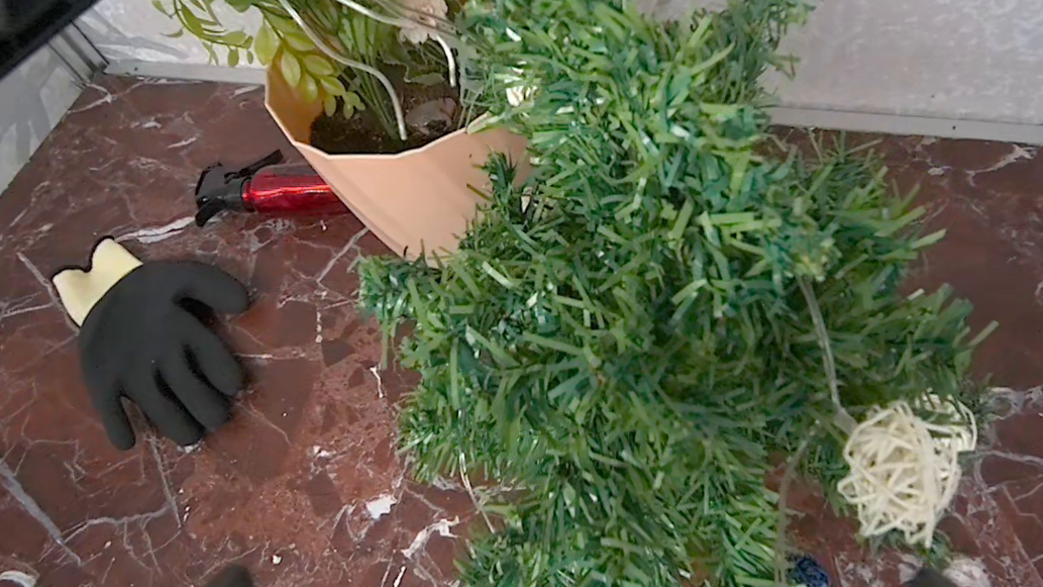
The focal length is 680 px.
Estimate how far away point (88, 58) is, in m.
0.841
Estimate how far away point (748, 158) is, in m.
0.167
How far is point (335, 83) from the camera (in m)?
0.509
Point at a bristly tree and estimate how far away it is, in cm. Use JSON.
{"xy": [635, 267], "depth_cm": 18.9}
